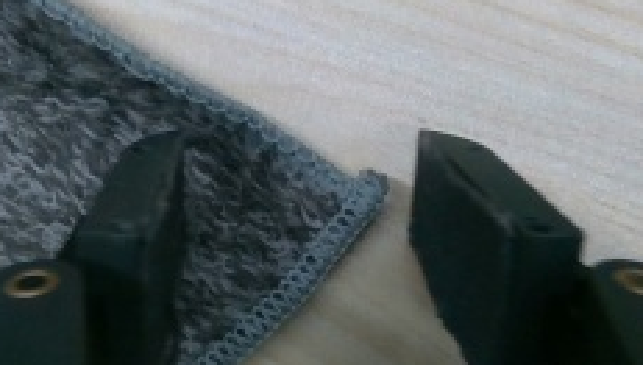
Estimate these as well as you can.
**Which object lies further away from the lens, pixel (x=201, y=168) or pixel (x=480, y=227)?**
pixel (x=201, y=168)

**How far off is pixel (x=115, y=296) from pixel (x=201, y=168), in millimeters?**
~39 millimetres

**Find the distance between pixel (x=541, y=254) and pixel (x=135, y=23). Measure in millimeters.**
~94 millimetres

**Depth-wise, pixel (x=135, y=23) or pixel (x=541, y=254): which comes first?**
pixel (x=541, y=254)

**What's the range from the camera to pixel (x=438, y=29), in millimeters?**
~127 millimetres

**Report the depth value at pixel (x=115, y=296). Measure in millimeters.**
~71 millimetres

